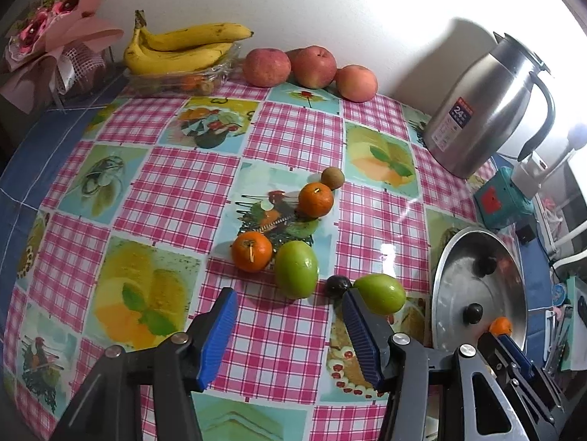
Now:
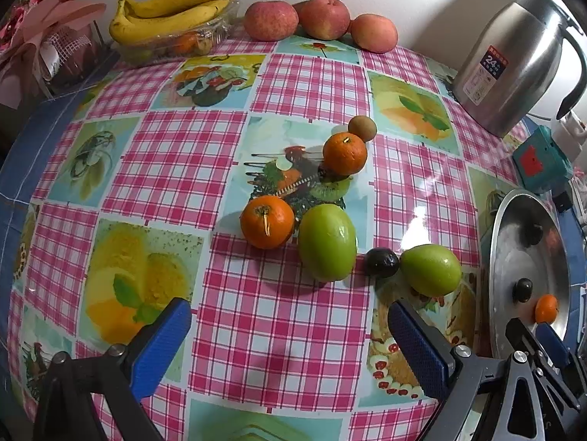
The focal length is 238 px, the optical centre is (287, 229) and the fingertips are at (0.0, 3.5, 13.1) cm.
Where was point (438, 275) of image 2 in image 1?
[382, 297]
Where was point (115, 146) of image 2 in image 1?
[125, 172]
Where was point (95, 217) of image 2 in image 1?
[107, 233]
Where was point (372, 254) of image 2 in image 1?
[331, 280]
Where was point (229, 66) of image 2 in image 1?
[227, 111]
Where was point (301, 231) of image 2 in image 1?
[276, 260]
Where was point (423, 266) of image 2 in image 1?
[370, 291]
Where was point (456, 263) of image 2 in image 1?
[401, 289]
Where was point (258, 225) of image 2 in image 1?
[245, 253]
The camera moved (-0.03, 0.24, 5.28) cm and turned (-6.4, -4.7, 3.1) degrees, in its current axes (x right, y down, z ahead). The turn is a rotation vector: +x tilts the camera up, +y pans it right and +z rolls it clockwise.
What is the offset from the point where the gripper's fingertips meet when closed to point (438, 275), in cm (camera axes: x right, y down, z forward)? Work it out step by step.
Same point in image 1: (382, 297)
Lens distortion: too large to triangulate
Depth by eye ≈ 13.9 cm
Right of the camera ≈ 10.4 cm
Down from the camera ≈ 3.1 cm
Offset = (right, down, depth) - fingertips = (10.4, 3.1, 13.9) - (0.0, 3.5, 13.1) = (10.4, -0.4, 0.8) cm
Would closing now pinch that exact spot? no
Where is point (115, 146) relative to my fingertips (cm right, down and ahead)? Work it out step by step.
Same point in image 1: (125, 172)
Lens distortion: too large to triangulate
Depth by eye ≈ 19.8 cm
Right of the camera ≈ -18.9 cm
Down from the camera ≈ -9.2 cm
Offset = (right, down, depth) - fingertips = (-18.9, -9.2, 19.8) - (0.0, 3.5, 13.1) = (-18.9, -12.7, 6.7) cm
Would closing now pinch that exact spot? no
